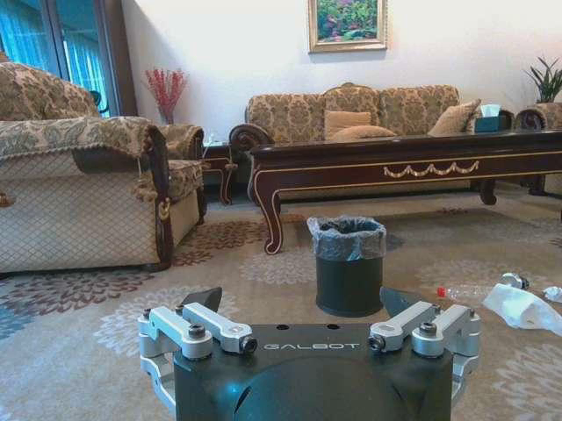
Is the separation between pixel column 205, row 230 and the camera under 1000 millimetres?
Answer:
no
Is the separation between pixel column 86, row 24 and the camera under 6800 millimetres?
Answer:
yes
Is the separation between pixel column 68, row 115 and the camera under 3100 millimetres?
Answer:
yes
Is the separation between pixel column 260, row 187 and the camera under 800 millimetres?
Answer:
no
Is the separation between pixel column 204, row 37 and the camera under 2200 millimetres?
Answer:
no
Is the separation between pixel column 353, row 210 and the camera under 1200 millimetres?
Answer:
no
